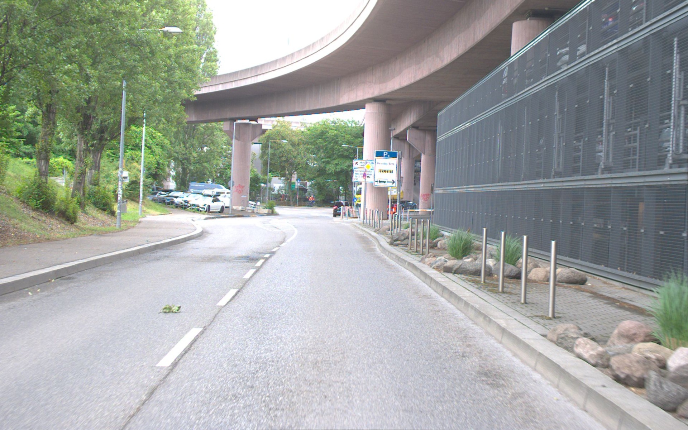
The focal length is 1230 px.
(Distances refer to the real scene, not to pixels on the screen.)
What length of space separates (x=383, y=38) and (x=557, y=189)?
44.3m

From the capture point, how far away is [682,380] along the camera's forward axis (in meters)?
8.92

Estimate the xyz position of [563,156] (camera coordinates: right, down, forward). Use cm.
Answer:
(547, -132, 3034)

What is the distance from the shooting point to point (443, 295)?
19327mm

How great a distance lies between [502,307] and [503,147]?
2620cm

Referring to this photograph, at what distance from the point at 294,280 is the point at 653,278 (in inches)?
252

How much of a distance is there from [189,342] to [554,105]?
20.8 meters

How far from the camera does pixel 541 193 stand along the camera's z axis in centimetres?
3317

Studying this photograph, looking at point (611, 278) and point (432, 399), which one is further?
point (611, 278)

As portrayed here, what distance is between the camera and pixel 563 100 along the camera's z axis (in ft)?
101

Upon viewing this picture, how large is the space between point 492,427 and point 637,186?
1521 cm

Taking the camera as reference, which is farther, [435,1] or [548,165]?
[435,1]

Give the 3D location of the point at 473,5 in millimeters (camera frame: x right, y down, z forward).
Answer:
(6272, -9697, 58308)

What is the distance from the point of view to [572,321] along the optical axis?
14385 mm

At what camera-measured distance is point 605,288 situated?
2192 cm

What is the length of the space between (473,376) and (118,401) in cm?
321

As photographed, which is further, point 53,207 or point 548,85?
point 53,207

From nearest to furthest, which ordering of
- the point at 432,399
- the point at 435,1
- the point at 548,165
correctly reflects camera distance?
the point at 432,399, the point at 548,165, the point at 435,1

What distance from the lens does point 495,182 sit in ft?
142

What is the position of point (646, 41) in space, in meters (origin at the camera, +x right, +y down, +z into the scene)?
(5.54, -3.06, 22.30)

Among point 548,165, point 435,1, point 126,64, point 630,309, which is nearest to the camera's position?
point 630,309

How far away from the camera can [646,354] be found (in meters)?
10.7

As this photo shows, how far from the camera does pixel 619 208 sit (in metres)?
24.0
